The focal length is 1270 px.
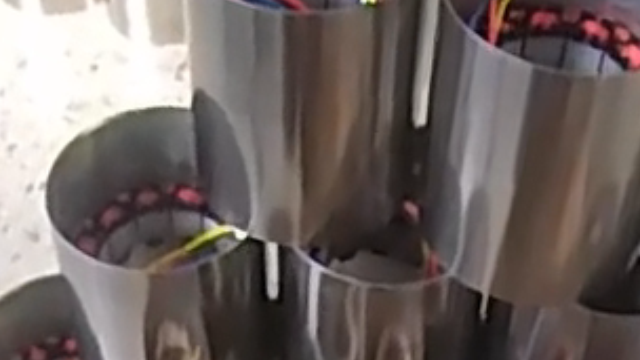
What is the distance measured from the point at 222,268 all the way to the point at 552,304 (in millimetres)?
185

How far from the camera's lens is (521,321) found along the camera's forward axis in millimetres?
709

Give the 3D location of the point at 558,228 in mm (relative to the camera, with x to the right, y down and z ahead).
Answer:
(121, 24, 641)

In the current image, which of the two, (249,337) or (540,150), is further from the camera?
(249,337)

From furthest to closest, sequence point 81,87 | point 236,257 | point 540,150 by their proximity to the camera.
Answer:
point 81,87
point 236,257
point 540,150

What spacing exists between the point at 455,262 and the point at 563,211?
0.217 ft

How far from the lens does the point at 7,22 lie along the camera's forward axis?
4.209 feet

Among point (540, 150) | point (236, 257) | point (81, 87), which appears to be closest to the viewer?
point (540, 150)

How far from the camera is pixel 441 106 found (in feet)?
2.027

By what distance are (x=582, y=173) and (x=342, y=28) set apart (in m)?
0.134

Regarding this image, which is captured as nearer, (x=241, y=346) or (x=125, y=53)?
(x=241, y=346)

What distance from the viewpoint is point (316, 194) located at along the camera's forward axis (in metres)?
0.682

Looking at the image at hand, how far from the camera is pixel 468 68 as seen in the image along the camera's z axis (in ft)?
1.914

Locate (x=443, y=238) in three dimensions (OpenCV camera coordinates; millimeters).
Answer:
(63, 30, 656)

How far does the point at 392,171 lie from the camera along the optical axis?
671mm

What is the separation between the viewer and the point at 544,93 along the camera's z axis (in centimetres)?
57.9

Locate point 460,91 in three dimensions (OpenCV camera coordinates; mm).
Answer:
(66, -42, 598)

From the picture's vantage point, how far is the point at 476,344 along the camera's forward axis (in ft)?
2.475

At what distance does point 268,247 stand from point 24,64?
0.576 metres

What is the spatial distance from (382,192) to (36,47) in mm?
654

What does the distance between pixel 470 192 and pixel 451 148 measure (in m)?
0.026

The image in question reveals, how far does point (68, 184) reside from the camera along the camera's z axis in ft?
2.373

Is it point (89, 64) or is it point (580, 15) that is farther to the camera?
point (89, 64)
